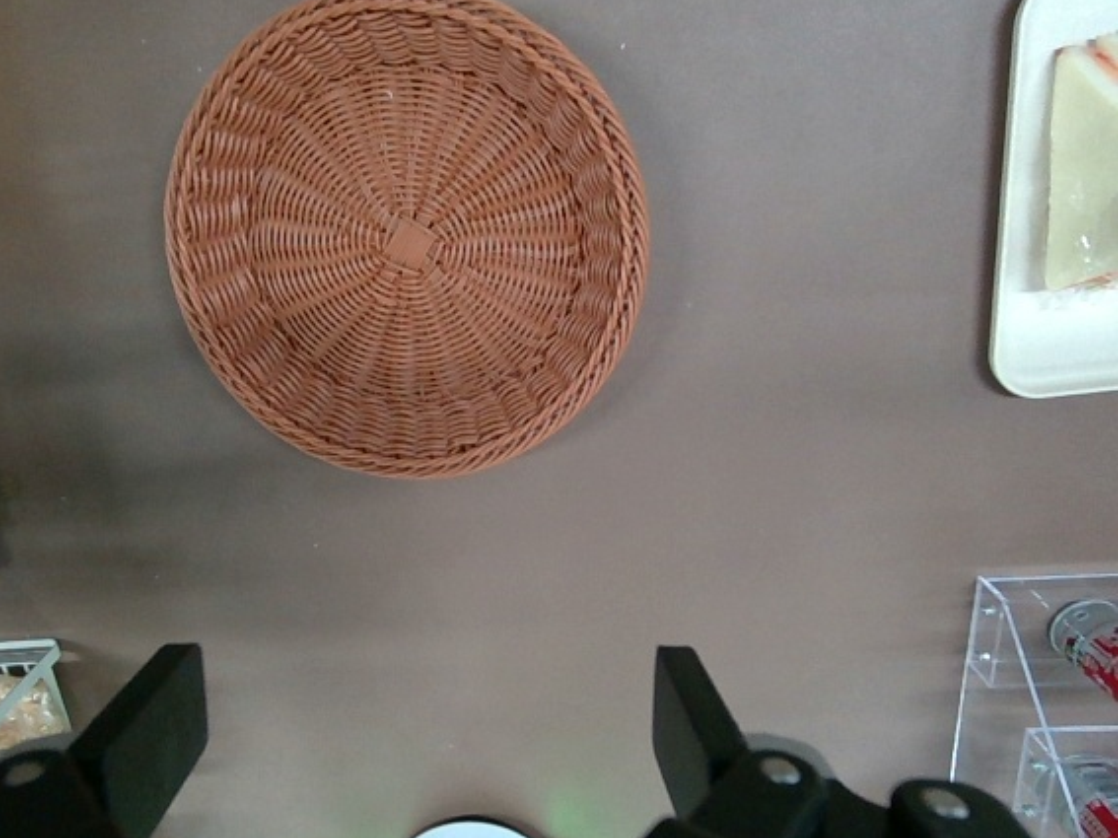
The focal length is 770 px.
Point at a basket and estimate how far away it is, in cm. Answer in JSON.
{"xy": [411, 223], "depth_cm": 49.7}
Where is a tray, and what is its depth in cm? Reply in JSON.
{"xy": [1053, 338], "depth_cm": 50.4}
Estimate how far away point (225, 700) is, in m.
0.64
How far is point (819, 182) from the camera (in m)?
0.48
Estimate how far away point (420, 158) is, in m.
0.48
